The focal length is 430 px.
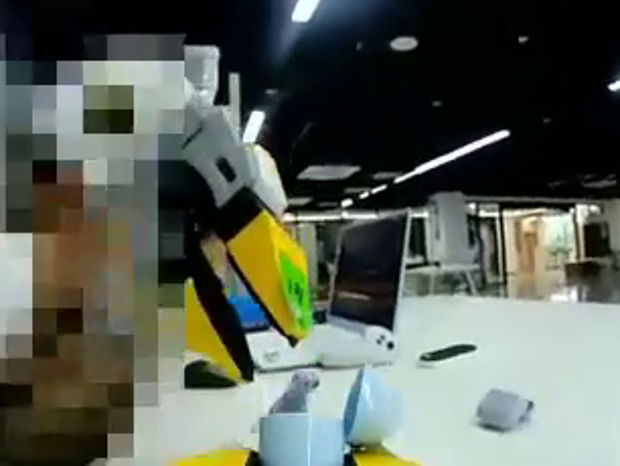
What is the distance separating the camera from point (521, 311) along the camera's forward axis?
1.09 metres

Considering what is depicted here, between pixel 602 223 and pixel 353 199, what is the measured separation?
139.13 inches

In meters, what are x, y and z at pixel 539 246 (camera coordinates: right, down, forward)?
(2.967, 0.148, 4.970)

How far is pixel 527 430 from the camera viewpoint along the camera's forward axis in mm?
340

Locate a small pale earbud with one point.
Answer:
(294, 390)

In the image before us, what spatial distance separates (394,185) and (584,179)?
2.70 m

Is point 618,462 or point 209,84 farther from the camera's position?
point 209,84

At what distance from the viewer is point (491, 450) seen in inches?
12.36

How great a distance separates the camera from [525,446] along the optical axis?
1.010 ft

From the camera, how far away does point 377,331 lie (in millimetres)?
714

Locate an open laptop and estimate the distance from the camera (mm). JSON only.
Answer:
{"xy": [365, 280], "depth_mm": 887}

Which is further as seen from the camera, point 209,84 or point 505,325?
point 209,84

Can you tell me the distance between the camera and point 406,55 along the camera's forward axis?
3.38 m

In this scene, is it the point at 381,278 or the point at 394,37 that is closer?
the point at 381,278

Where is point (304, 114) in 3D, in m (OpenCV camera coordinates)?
(-0.055, -1.295, 4.561)

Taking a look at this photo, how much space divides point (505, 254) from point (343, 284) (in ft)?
15.68

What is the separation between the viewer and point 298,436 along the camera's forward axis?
96 mm

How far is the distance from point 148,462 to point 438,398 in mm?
337

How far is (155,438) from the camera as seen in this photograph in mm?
391
